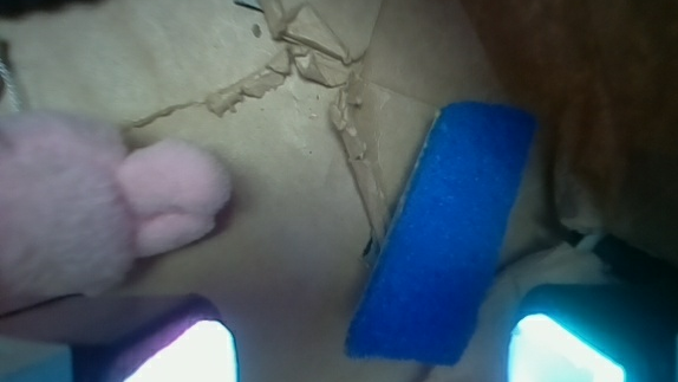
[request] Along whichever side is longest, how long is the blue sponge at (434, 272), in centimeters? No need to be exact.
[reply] 7
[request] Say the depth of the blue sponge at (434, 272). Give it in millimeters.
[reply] 96
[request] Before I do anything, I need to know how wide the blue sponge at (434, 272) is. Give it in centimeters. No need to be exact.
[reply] 3
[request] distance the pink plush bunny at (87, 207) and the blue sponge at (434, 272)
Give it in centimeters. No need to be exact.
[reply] 8
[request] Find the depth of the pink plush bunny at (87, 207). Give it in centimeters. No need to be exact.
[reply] 7
